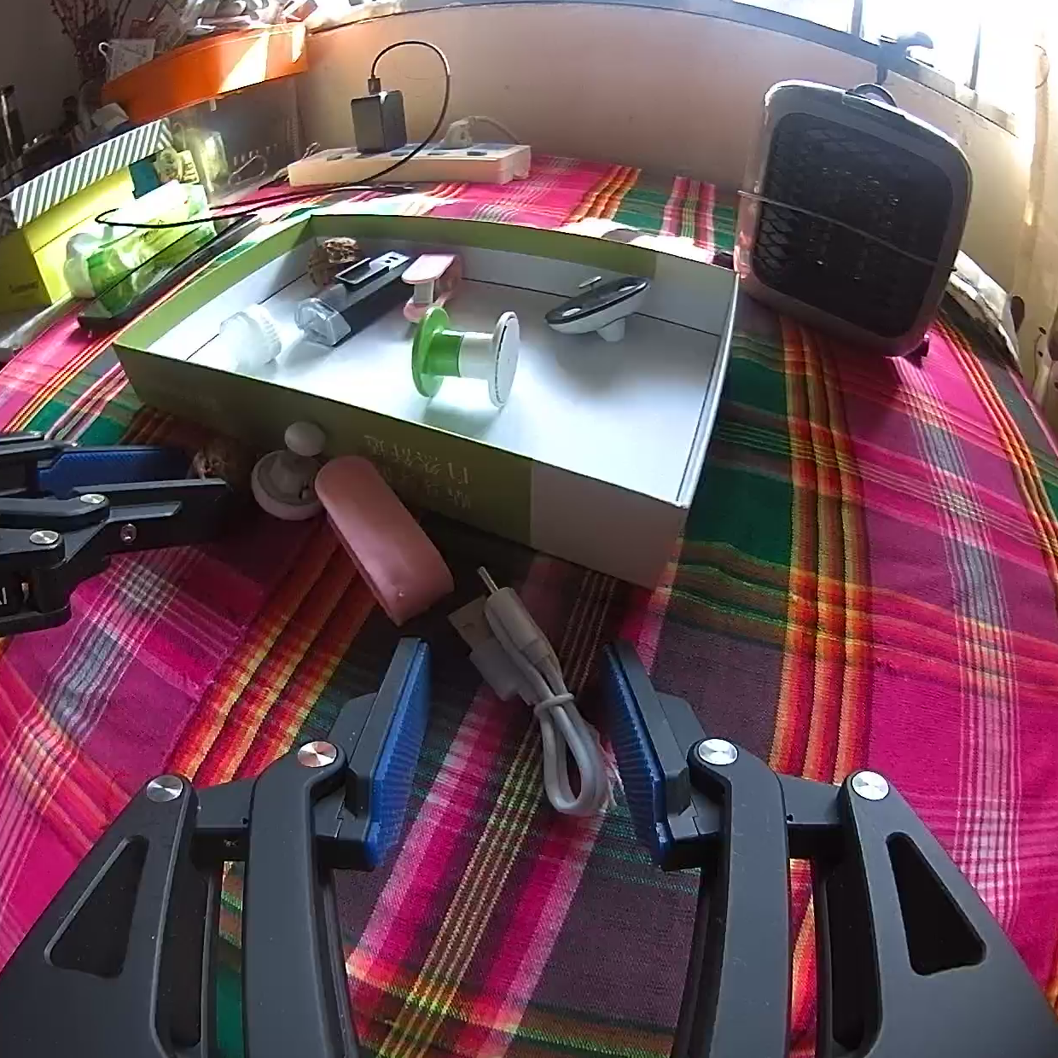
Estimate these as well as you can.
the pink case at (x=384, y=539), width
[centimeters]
2 centimeters
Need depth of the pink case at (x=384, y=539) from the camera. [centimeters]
13 centimeters
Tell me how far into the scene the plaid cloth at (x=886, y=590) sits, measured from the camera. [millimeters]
137 millimeters
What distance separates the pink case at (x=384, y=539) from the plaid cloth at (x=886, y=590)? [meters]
0.15 meters
